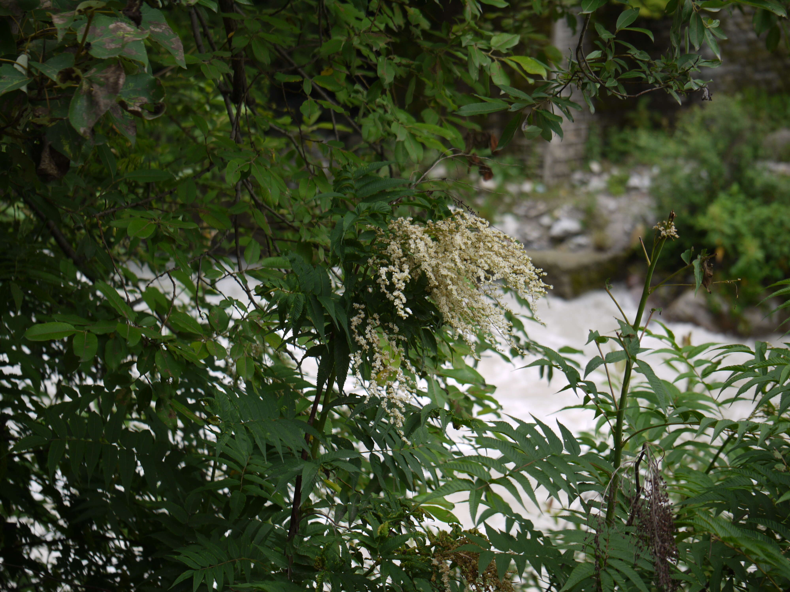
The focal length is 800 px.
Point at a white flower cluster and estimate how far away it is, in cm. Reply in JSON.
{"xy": [450, 287], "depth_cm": 128.2}
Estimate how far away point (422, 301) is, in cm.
139.8
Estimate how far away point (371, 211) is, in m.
1.399
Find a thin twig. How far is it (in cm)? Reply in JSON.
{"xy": [608, 375], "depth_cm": 141.8}
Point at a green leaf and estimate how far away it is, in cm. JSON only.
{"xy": [96, 96], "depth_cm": 117.0}
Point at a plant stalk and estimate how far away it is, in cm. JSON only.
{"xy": [625, 391], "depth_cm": 144.6}
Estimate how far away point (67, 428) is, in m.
1.632
